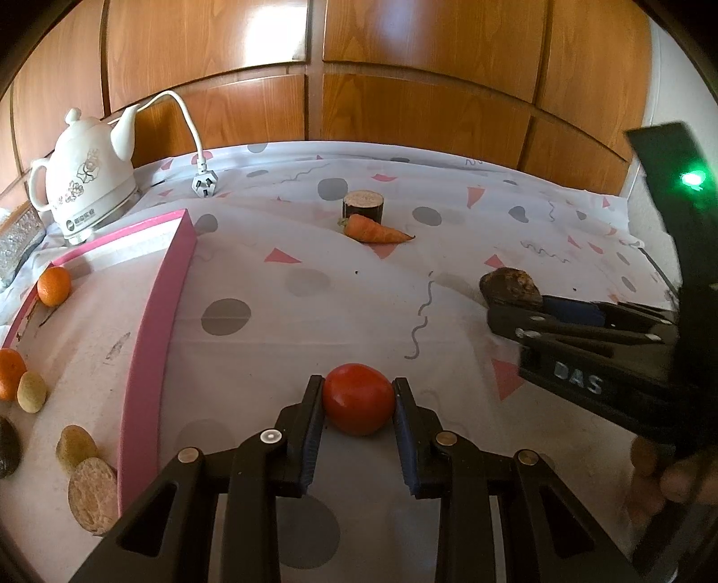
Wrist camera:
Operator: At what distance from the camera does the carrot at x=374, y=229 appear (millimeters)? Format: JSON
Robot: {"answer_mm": 215}
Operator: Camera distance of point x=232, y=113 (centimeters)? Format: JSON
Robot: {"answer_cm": 31.2}
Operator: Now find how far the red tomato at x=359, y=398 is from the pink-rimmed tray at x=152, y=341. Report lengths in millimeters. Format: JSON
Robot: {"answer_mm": 103}
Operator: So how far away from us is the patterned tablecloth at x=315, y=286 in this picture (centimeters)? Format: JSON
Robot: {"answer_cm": 17.4}
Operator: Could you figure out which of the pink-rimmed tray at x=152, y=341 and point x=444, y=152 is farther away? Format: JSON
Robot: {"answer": "point x=444, y=152"}
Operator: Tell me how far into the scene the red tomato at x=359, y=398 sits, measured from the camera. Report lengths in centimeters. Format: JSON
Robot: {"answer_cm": 10.1}
